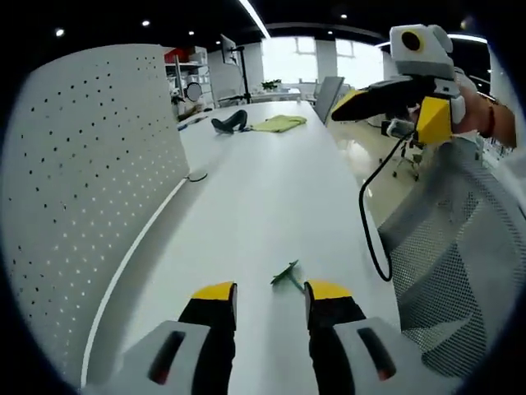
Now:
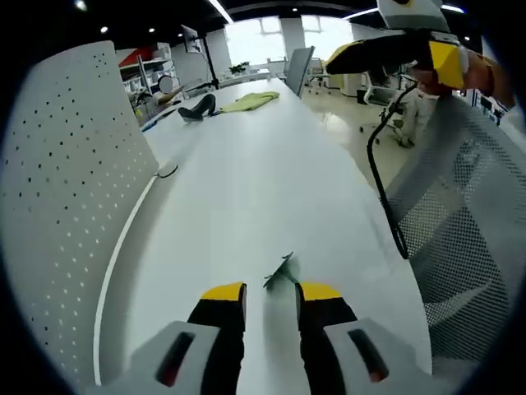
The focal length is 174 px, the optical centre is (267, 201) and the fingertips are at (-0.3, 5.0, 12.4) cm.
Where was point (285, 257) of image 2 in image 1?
[291, 263]
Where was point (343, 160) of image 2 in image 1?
[352, 190]
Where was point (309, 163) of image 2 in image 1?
[324, 190]
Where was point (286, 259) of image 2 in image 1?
[292, 265]
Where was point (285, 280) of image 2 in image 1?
[289, 282]
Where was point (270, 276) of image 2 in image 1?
[277, 277]
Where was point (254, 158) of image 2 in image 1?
[276, 177]
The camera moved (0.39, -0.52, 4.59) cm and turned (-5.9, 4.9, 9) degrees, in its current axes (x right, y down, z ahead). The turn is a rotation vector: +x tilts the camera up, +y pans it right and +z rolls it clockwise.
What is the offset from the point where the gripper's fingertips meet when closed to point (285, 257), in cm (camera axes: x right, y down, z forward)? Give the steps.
In image 1: (291, 263)
Lens distortion: too large to triangulate
Depth ≈ 16.1 cm
Right of the camera ≈ 1.7 cm
Down from the camera ≈ 5.4 cm
From the fingertips = (right, down, depth) − fingertips = (1.7, 5.4, 16.1) − (-0.3, 5.0, 12.4) = (2.0, 0.4, 3.7) cm
Between the fingers? no
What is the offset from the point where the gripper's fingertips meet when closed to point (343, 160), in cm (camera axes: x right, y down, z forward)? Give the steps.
In image 1: (352, 190)
Lens distortion: too large to triangulate
Depth ≈ 27.8 cm
Right of the camera ≈ 13.2 cm
Down from the camera ≈ -7.0 cm
From the fingertips = (right, down, depth) − fingertips = (13.2, -7.0, 27.8) − (-0.3, 5.0, 12.4) = (13.5, -12.0, 15.4) cm
Between the fingers? no
